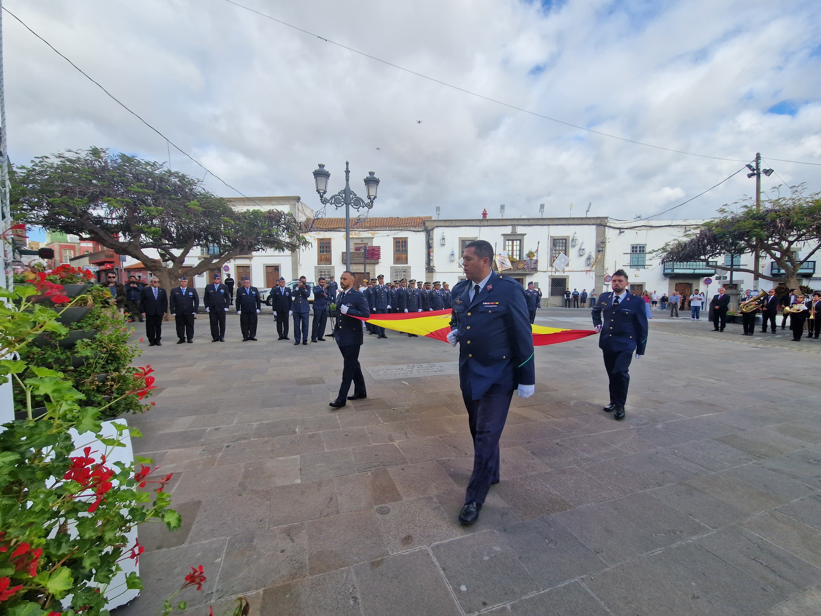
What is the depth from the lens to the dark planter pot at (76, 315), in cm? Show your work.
Edge pixels: (58, 314), (91, 310)
Real size across the line of sight: about 27.4 cm
Apparent size = sqrt((91 - 58)^2 + (314 - 310)^2) = 33 px
Focal length: about 360 px
Distance from the camera = focal length * real size / apparent size = 360 * 27.4 / 33 = 298.9 cm
